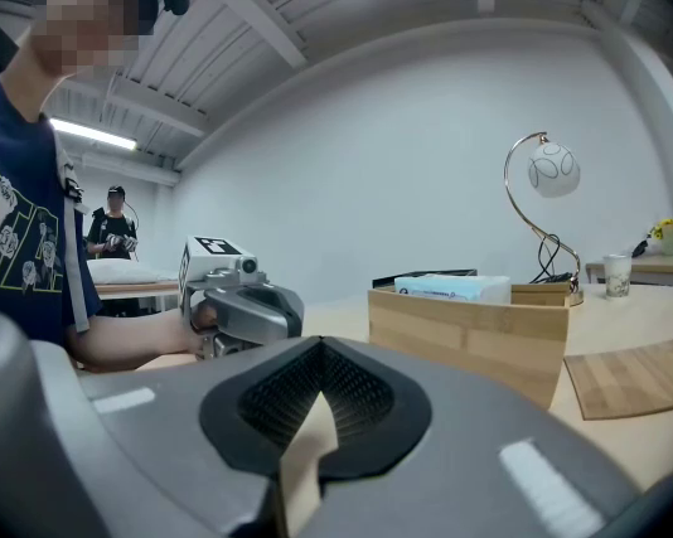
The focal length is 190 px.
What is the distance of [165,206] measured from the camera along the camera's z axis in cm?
241.2

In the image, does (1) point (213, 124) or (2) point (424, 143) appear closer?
(2) point (424, 143)

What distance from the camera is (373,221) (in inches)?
38.82

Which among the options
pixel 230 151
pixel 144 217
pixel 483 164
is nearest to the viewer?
pixel 483 164

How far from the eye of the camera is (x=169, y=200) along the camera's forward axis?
95.95 inches

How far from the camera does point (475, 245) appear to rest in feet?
2.566

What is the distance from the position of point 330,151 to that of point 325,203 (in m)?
0.334

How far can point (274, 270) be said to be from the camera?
1.330 meters

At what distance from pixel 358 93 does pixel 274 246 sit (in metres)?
1.184

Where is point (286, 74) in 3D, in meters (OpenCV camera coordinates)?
(-0.402, -1.687, 1.135)

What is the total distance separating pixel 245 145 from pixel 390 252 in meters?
1.588

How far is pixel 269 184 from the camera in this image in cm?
129.7

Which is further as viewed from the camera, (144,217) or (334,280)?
(144,217)

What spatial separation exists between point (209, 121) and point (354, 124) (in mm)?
2099

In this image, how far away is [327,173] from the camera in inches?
42.37

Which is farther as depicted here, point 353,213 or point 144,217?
point 144,217

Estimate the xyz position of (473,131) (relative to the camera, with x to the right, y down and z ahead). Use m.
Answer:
(0.692, -0.646, 0.694)

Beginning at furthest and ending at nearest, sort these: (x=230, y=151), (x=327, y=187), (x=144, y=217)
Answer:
(x=144, y=217)
(x=230, y=151)
(x=327, y=187)

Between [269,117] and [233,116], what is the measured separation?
1.992 ft

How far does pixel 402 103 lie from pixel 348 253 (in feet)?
3.014

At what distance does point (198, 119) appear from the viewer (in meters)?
1.576

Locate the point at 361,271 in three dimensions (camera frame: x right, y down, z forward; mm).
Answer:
(135, 15, 1046)

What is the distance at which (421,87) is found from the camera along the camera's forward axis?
2.465ft
